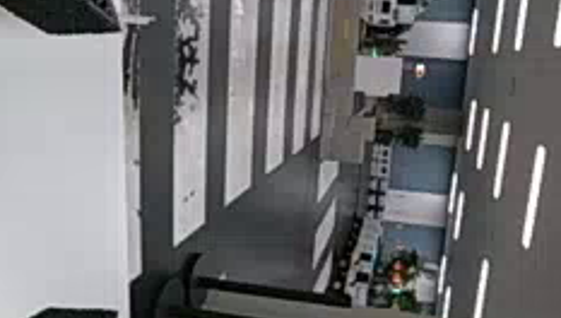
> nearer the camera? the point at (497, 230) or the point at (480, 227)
the point at (497, 230)
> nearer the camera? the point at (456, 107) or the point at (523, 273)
the point at (523, 273)
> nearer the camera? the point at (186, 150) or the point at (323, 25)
the point at (186, 150)
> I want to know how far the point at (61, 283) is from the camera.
0.55 m
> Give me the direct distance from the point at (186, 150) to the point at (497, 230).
6.67 m
